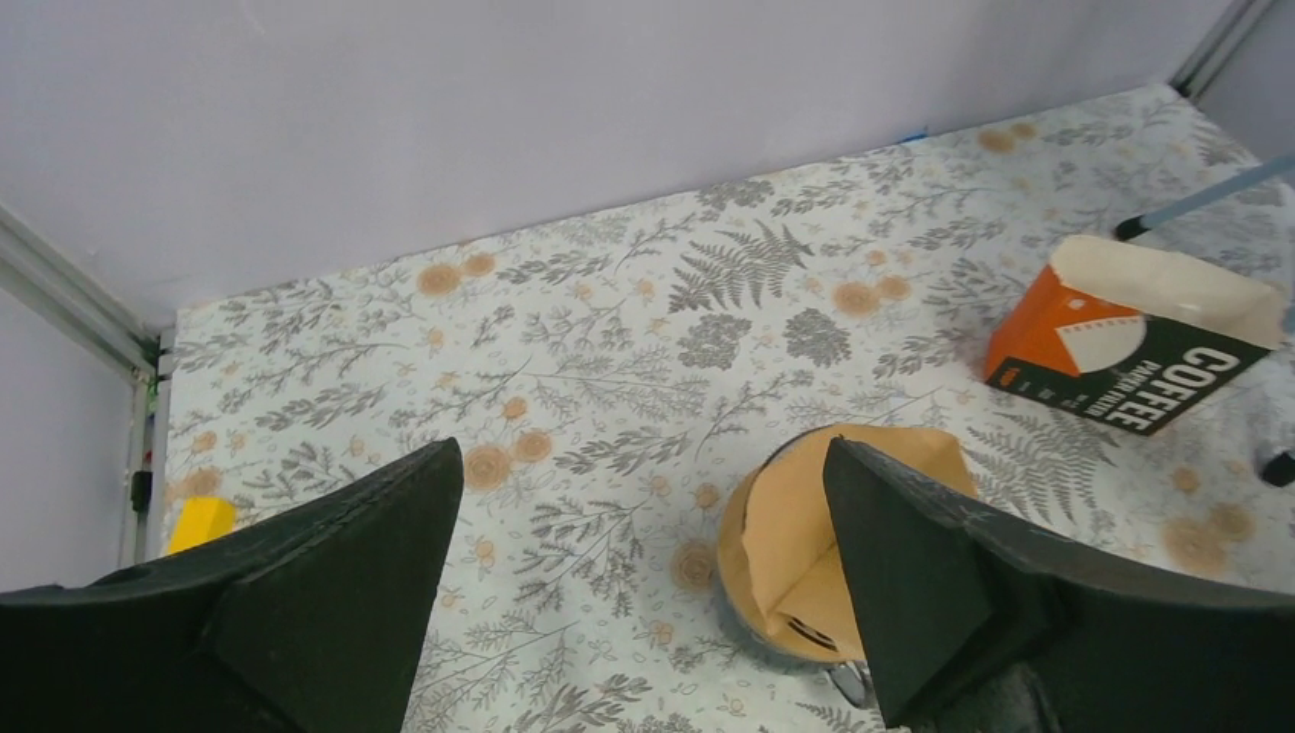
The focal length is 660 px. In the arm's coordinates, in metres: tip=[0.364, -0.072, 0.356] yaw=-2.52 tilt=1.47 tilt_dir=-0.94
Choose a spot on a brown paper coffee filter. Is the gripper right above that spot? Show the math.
Brown paper coffee filter: at (779, 558)
Going straight down, the gripper lands at: (650, 691)
Gap right in the image ~ 0.062 m
Gap up in the image ~ 0.033 m
Image right, in the arm's axes = (cos(yaw), sin(yaw)) = (cos(-2.52), sin(-2.52)) = (-0.813, -0.582)
Image up, in the arm's axes = (-sin(yaw), cos(yaw)) = (0.582, -0.813)
Move = gap right * image right + gap up * image up = 0.062 * (-0.813, -0.582) + 0.033 * (0.582, -0.813) = (-0.031, -0.063) m
New position = tip + move = (0.364, -0.072) + (-0.031, -0.063) = (0.333, -0.135) m
Distance to move = sqrt((-0.031)**2 + (-0.063)**2) = 0.070 m
Lined up (within 0.02 m)? 0.070 >= 0.02, so no
